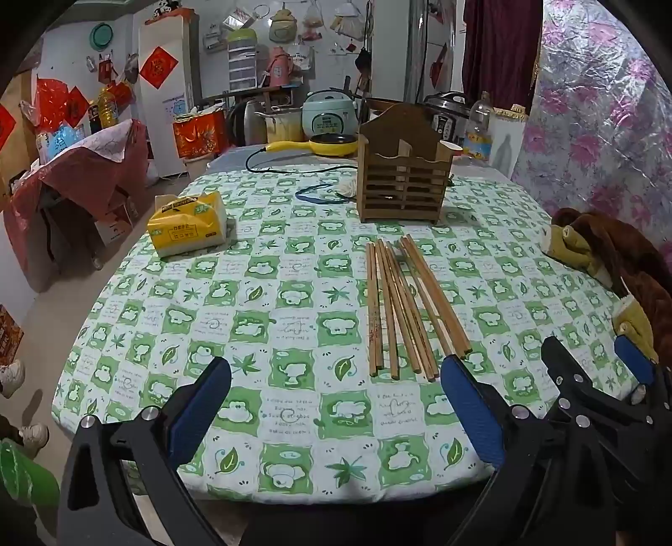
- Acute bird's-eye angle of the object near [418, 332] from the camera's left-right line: 86°
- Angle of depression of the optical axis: 42°
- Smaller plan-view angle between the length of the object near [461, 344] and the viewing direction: 9°
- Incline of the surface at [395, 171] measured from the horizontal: 89°
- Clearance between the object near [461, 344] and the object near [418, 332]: 2.0 cm
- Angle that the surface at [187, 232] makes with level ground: 83°
